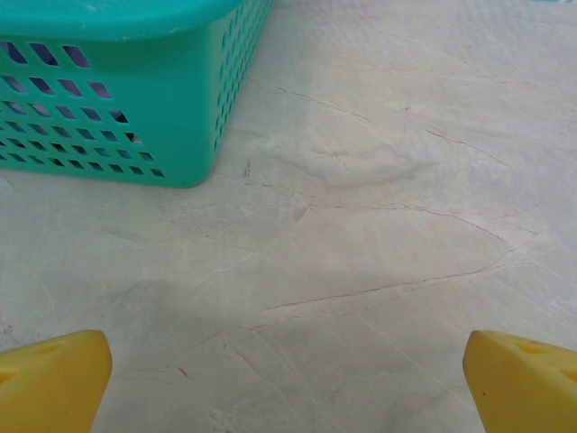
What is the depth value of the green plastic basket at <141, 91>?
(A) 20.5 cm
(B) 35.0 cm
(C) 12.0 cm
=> (C) 12.0 cm
